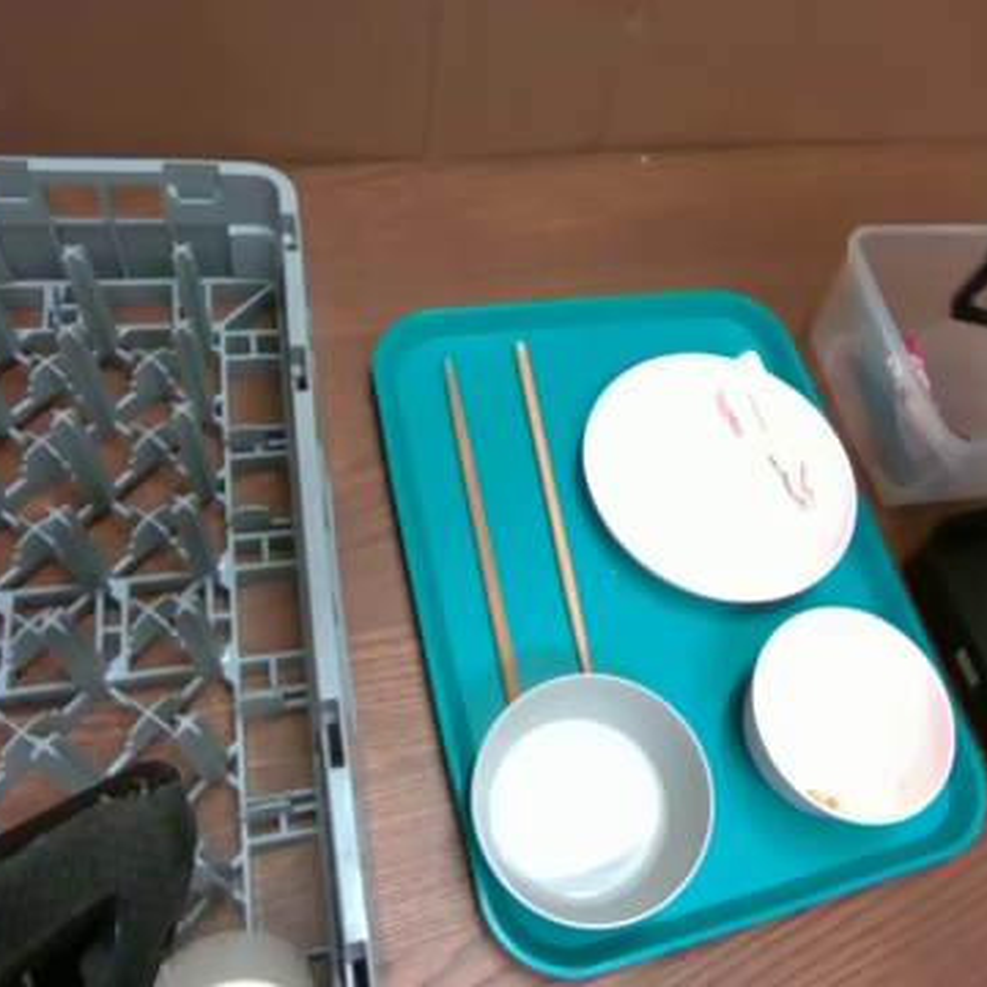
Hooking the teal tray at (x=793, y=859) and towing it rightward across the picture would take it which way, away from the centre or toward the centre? Away from the centre
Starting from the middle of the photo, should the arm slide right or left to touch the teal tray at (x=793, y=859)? Right
